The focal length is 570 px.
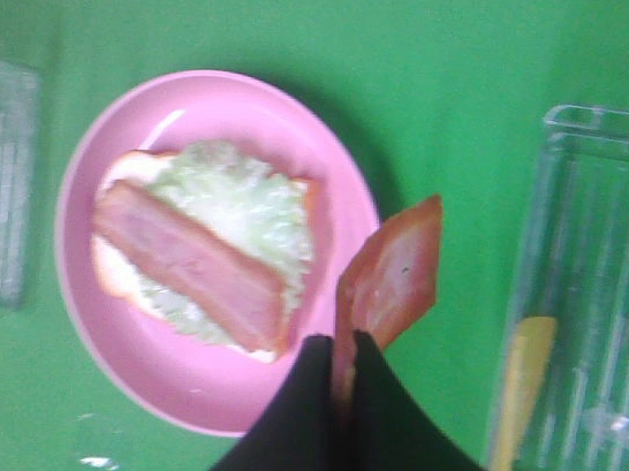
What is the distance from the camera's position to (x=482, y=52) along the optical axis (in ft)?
1.00

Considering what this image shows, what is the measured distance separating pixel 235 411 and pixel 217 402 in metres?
0.01

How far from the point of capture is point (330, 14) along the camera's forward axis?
32.9cm

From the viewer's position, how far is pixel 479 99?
1.003 feet

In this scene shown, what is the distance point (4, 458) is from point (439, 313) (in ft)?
1.12

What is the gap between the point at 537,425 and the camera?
30.7 centimetres

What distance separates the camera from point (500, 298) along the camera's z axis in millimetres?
309

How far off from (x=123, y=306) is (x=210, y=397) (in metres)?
0.08

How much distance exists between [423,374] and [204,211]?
0.15 metres

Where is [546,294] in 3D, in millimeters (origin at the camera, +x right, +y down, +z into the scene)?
(121, 31, 299)

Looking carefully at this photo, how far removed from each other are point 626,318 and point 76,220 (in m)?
0.32

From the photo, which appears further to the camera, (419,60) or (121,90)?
(121,90)

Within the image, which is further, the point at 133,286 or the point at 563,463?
the point at 133,286

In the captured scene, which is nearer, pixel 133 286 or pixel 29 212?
pixel 133 286

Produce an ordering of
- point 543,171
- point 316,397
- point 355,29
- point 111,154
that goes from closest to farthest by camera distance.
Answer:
point 316,397 < point 543,171 < point 355,29 < point 111,154

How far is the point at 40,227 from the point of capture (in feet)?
1.33

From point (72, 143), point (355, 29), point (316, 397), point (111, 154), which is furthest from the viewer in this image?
point (72, 143)

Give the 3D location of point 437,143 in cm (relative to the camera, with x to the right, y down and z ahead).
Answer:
(6.8, -5.1, 31.5)

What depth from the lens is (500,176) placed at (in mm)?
305

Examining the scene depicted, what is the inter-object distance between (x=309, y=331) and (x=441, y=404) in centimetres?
8.6

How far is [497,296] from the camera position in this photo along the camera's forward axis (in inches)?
12.21

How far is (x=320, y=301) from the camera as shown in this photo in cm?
33.7

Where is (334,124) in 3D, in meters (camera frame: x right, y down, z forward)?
(0.012, -0.064, 0.334)
